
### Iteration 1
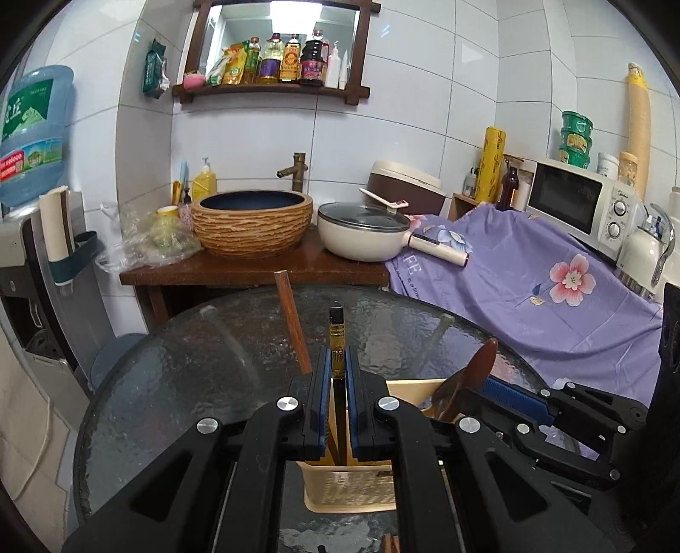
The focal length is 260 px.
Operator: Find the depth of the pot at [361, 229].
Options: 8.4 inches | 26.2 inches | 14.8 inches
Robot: 26.2 inches

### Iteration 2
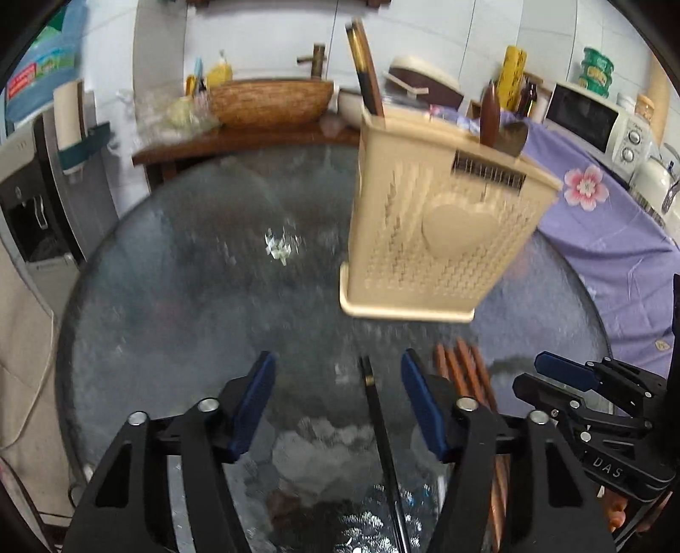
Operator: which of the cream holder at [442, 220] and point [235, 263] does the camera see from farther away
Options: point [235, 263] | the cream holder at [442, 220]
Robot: point [235, 263]
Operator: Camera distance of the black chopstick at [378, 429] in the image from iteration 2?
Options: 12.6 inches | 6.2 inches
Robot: 6.2 inches
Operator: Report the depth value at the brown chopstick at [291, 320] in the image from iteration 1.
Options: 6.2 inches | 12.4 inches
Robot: 6.2 inches

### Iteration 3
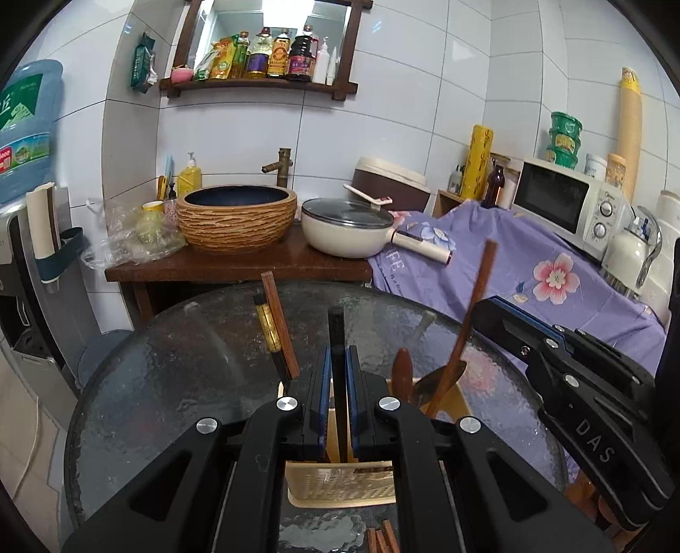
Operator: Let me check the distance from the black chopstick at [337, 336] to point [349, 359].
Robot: 0.5 inches

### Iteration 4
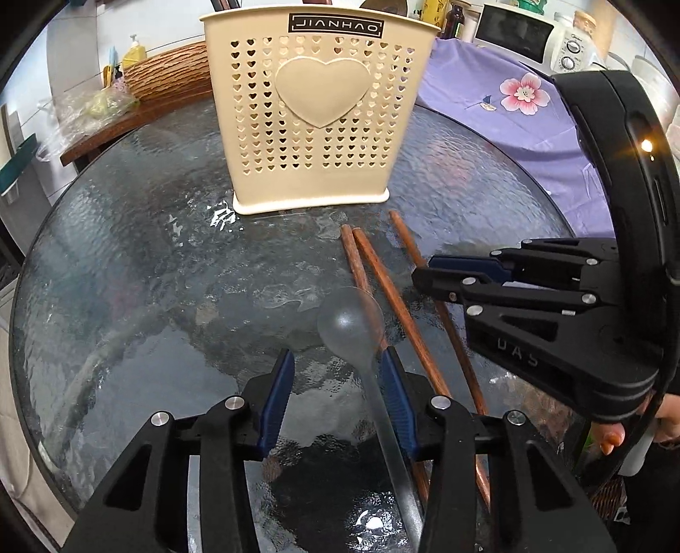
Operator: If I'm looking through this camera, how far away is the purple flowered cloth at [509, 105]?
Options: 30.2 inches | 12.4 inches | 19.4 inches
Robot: 19.4 inches
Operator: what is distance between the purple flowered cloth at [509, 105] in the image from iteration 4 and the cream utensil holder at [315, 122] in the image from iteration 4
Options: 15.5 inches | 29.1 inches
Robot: 29.1 inches
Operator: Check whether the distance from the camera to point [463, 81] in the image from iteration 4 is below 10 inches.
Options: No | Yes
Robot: No
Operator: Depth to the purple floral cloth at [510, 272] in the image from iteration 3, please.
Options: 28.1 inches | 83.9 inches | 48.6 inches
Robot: 28.1 inches
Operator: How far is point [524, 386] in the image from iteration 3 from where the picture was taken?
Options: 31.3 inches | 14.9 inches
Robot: 14.9 inches
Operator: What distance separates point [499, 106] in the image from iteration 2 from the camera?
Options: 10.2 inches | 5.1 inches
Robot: 5.1 inches
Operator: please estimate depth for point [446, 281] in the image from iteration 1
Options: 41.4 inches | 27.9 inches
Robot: 27.9 inches
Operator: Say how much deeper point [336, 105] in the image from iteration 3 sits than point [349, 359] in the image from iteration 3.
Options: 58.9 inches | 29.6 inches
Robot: 29.6 inches
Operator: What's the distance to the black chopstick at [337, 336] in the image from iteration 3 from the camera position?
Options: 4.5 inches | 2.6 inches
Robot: 4.5 inches
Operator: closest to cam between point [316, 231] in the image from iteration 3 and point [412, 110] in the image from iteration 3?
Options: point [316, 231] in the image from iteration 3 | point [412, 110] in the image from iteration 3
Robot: point [316, 231] in the image from iteration 3
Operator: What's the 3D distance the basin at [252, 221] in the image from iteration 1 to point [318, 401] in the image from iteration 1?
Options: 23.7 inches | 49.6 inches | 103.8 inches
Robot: 23.7 inches
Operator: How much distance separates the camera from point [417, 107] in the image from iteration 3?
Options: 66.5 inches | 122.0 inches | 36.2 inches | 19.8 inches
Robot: 36.2 inches
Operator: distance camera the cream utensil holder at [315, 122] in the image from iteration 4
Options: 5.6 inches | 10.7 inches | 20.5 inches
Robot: 5.6 inches
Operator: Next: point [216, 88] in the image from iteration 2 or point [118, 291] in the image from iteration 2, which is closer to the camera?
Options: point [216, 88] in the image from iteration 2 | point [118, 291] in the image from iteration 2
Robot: point [118, 291] in the image from iteration 2
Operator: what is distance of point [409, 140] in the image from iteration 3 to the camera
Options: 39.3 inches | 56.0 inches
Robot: 39.3 inches
